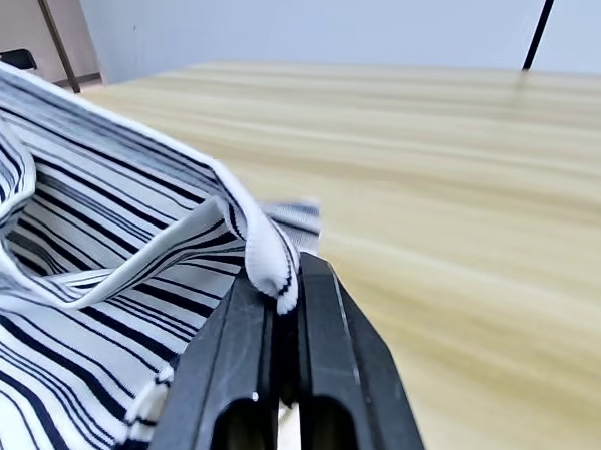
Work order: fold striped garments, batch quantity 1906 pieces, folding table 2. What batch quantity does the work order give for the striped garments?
The work order gives a batch quantity of 1906 pieces.
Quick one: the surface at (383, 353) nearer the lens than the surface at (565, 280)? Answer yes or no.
Yes.
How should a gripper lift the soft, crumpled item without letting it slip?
Pinch a fold of the fabric firmly and raise it slowly so that it doesn't slide out.
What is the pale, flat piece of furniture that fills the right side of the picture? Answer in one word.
Table
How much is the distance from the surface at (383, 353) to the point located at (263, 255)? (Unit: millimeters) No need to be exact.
32 mm.
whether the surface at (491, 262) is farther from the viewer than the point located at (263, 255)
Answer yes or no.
Yes.
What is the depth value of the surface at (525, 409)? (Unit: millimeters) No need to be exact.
131 mm.
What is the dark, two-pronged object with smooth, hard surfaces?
It is a gripper, with its two fingers closed together.
